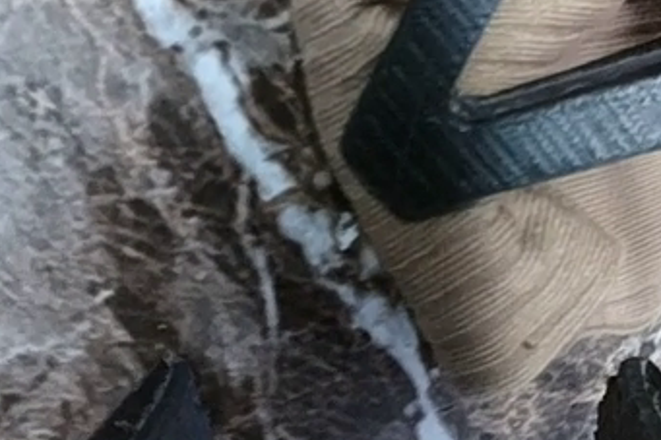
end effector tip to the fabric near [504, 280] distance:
2.3 cm
